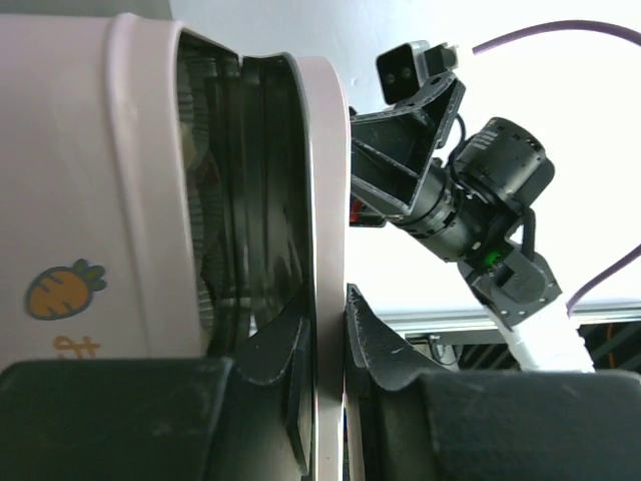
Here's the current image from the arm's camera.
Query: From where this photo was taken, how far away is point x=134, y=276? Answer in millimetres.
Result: 91 millimetres
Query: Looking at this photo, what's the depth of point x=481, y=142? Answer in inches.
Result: 12.5 inches
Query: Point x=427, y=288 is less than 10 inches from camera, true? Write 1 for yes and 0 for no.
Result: 0
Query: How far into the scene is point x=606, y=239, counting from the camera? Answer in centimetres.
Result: 67.3 centimetres
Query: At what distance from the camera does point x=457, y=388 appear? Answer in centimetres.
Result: 3.3 centimetres
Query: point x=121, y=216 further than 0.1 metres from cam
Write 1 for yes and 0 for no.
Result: 0
